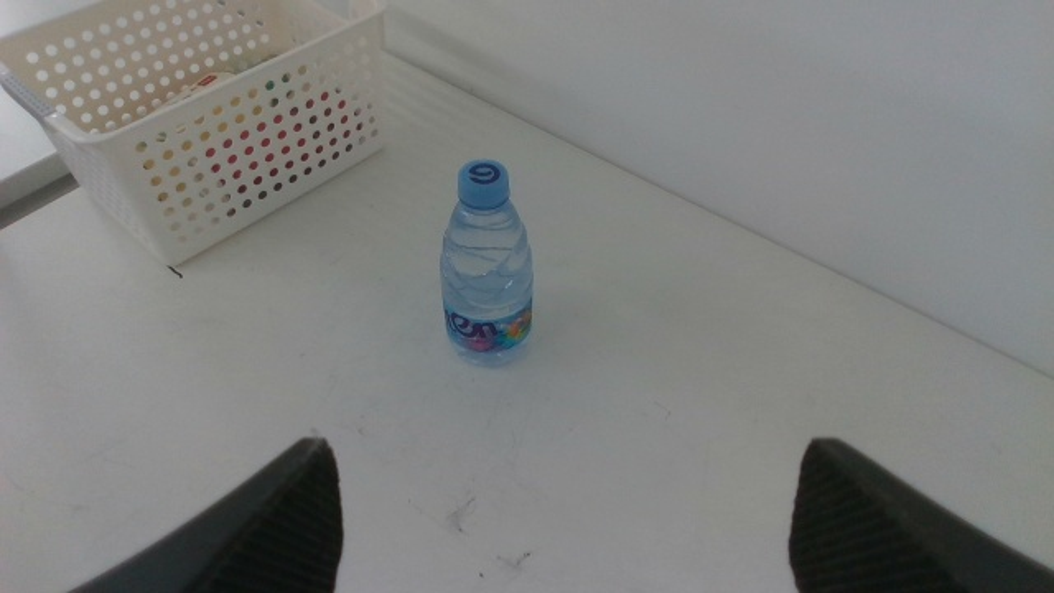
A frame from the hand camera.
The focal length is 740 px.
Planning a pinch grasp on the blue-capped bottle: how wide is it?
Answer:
6.1 centimeters.
